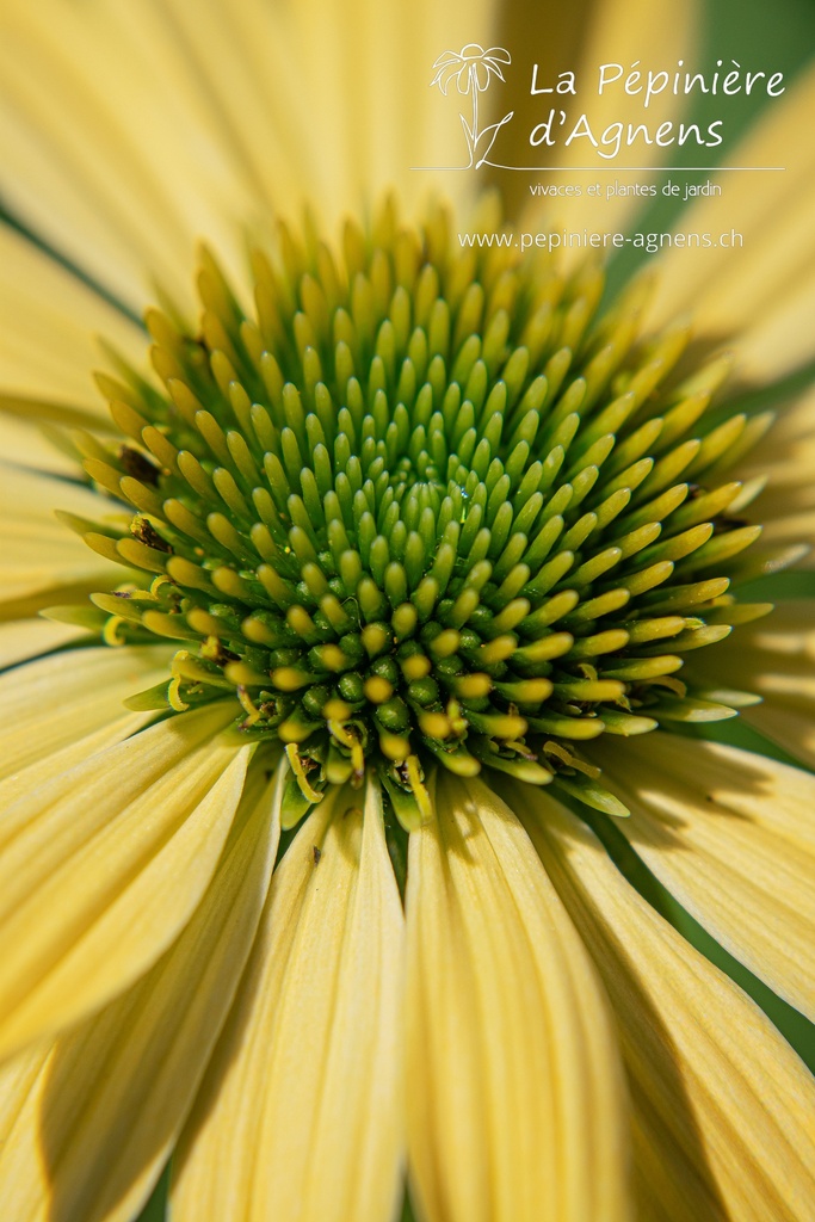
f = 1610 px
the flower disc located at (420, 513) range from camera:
8 cm
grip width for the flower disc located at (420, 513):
3 cm
